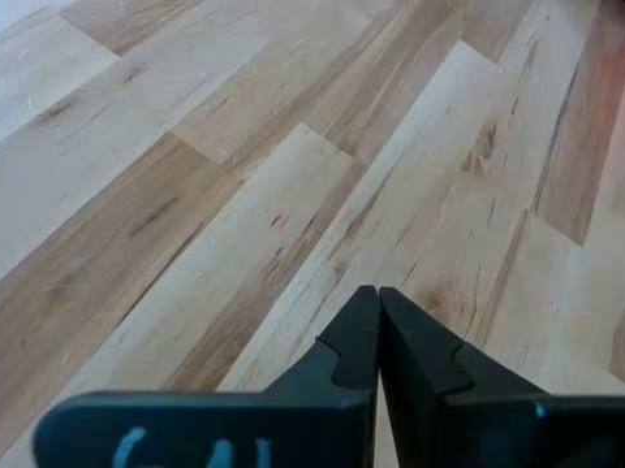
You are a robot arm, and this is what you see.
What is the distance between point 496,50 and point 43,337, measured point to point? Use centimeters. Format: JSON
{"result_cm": 32.5}
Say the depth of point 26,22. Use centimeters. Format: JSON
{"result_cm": 21.2}
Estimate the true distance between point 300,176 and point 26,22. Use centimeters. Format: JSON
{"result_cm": 14.9}
